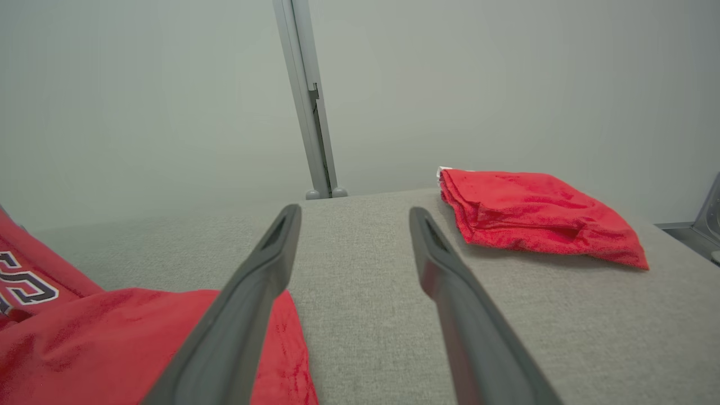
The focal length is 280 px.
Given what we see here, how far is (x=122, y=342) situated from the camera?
0.17 meters

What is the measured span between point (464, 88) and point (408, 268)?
485 millimetres

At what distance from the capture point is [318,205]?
0.40 m

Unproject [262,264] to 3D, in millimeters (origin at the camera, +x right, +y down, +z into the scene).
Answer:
(-28, 19, 78)

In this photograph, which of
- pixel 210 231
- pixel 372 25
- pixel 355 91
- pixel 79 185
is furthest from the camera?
pixel 79 185

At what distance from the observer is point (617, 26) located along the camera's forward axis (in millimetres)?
515

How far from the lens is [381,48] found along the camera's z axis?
0.56m

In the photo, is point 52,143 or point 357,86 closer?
point 357,86

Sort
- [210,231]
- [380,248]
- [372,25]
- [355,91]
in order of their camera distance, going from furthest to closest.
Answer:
[355,91] > [372,25] > [210,231] > [380,248]

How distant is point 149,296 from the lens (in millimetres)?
213

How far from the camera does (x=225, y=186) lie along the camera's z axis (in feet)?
2.31

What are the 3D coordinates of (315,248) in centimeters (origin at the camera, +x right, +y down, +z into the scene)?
(-4.6, 5.4, 29.4)

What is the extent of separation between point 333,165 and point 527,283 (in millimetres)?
519

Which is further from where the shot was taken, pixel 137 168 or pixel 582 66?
pixel 137 168

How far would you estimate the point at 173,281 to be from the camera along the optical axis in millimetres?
272

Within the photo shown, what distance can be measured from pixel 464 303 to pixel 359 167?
0.61 metres

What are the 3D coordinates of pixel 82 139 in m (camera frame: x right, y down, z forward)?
(-0.694, -0.149, 0.657)

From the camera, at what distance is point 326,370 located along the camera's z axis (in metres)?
0.18

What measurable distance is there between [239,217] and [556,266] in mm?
382

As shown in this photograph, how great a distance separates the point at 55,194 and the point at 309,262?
0.93 m

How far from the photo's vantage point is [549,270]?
233mm

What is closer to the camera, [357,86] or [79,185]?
[357,86]

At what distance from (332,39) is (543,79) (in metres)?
0.45
